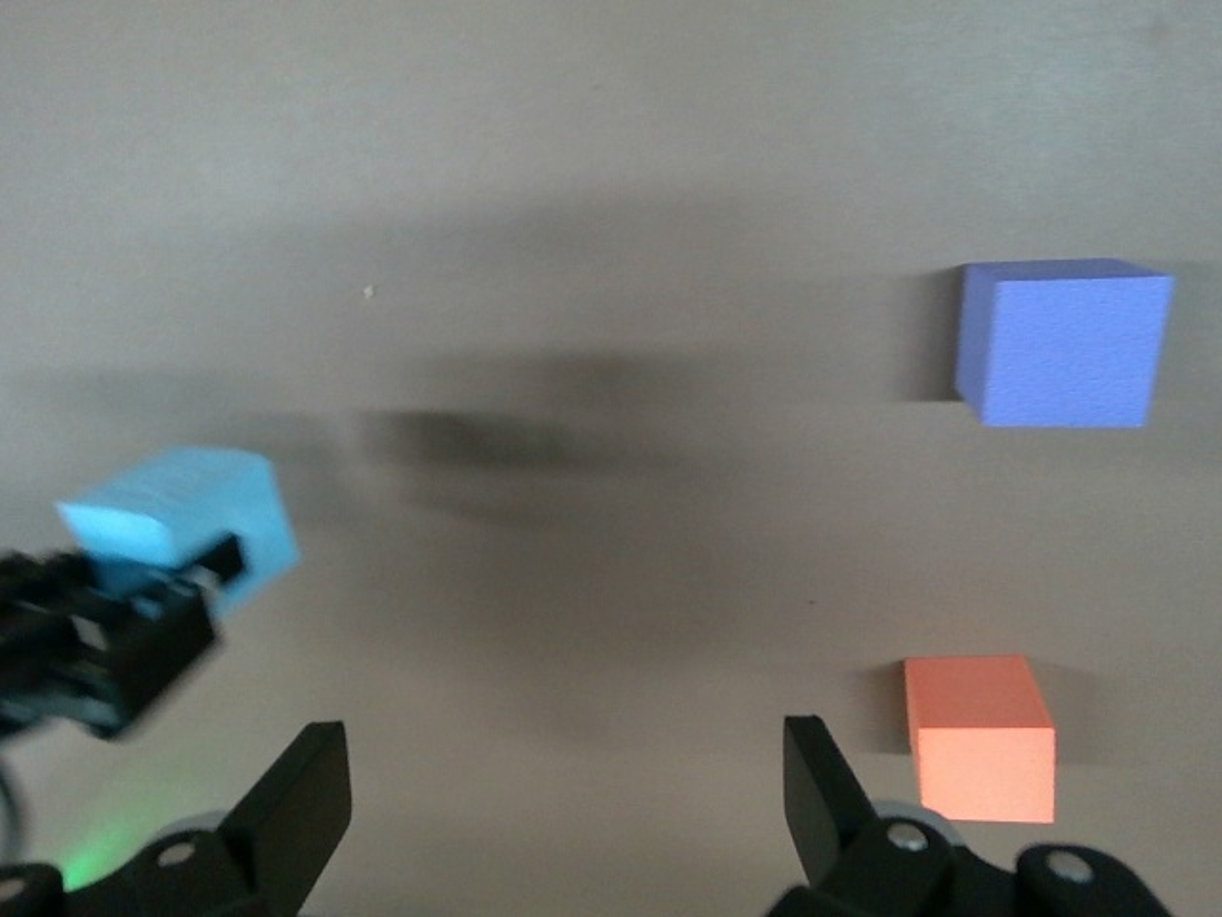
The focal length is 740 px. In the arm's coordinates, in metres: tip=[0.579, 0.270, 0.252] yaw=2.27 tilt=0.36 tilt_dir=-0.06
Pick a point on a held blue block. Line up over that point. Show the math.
Held blue block: pixel (182, 526)
Spot straight below the gripper: (711, 402)
Error right in the image ≈ -0.210 m
Error up in the image ≈ -0.027 m
Image right, in the arm's axes = (cos(yaw), sin(yaw)) = (cos(2.27), sin(2.27)) = (-0.644, 0.765)
Image up, in the arm's axes = (-sin(yaw), cos(yaw)) = (-0.765, -0.644)
Move = error right × image right + error up × image up = -0.210 × (-0.644, 0.765) + (-0.027) × (-0.765, -0.644) = (0.156, -0.143) m
Target = tip + move = (0.579, 0.270) + (0.156, -0.143) = (0.735, 0.127) m
Length of the move = √(0.156² + (-0.143)²) = 0.212 m
Lined up before moving (within 0.02 m)? 0.212 ≥ 0.02, so no
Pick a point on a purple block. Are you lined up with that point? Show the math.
Purple block: pixel (1062, 344)
Spot straight below the gripper: (711, 402)
Error right in the image ≈ 0.145 m
Error up in the image ≈ 0.051 m
Image right, in the arm's axes = (cos(yaw), sin(yaw)) = (cos(2.27), sin(2.27)) = (-0.644, 0.765)
Image up, in the arm's axes = (-sin(yaw), cos(yaw)) = (-0.765, -0.644)
Move = error right × image right + error up × image up = 0.145 × (-0.644, 0.765) + 0.051 × (-0.765, -0.644) = (-0.132, 0.078) m
Target = tip + move = (0.579, 0.270) + (-0.132, 0.078) = (0.447, 0.348) m
Length of the move = √((-0.132)² + 0.078²) = 0.153 m
Lined up (within 0.02 m)? 0.153 ≥ 0.02, so no
